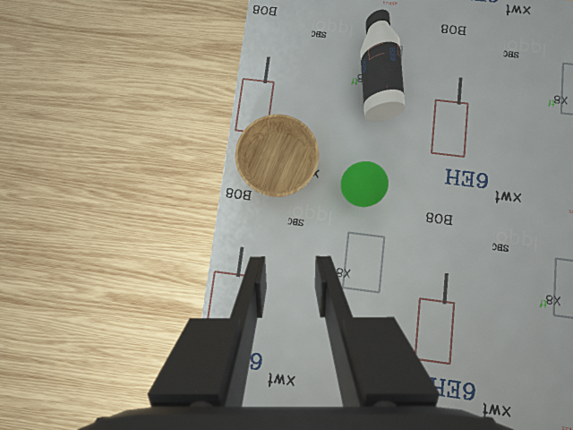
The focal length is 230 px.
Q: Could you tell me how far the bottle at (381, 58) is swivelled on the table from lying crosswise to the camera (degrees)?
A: Approximately 88°
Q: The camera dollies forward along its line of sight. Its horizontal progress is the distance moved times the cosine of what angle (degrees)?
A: Approximately 85°
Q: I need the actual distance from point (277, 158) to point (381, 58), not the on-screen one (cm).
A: Approximately 17 cm
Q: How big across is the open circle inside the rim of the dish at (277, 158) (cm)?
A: Approximately 10 cm
